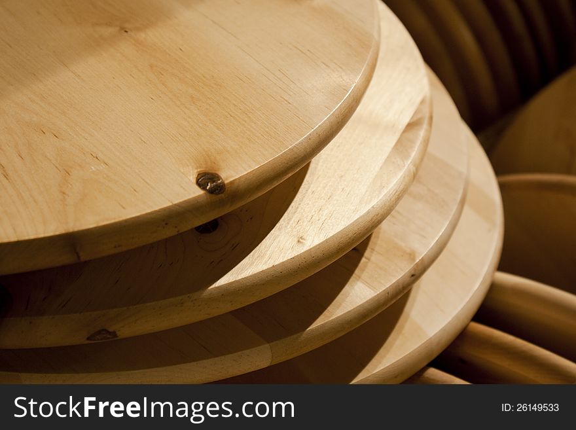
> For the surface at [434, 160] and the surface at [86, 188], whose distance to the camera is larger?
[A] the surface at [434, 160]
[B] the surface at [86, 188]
A
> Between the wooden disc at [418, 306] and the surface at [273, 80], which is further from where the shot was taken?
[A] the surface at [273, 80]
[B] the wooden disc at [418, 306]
B
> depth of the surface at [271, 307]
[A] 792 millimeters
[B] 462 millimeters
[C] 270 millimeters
B
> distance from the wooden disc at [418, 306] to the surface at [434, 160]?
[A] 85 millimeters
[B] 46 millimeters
A
